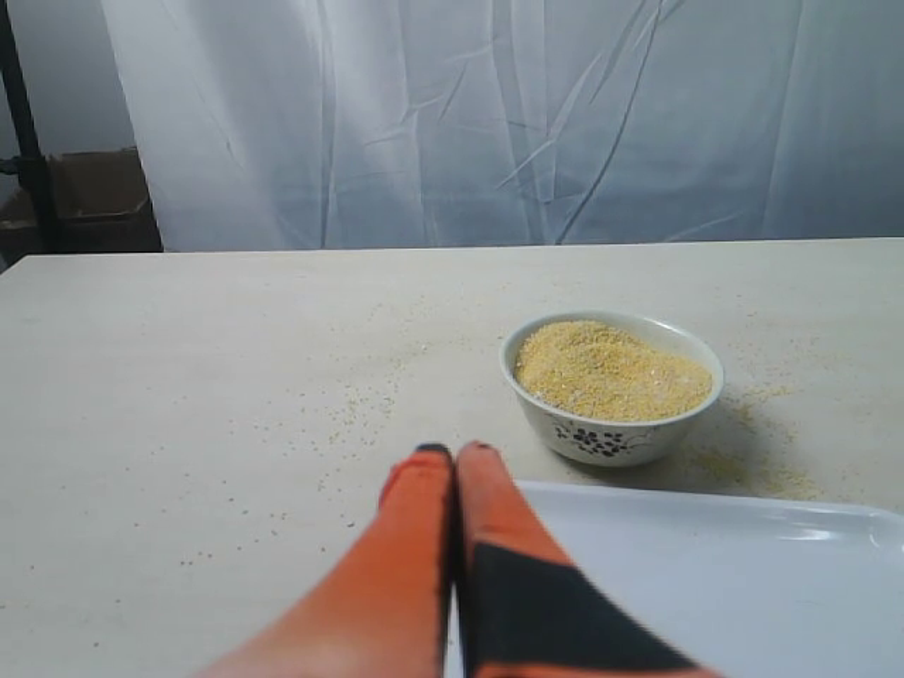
Shift the hand to face the white tray at (733, 579): how much over and up or down? Use centimetres. Answer in a sentence.

The move is 13.8 cm to the right and 17.4 cm down.

Please say distance from gripper finger tip until the small white bowl at (612, 389). Use centimetres. Tell me briefly.

About 32.6 cm from the small white bowl at (612, 389).

Distance the end effector must still advance to draw level with the white tray at (733, 579)? Use centimetres. Tell me briefly.

Estimated 17.5 cm.

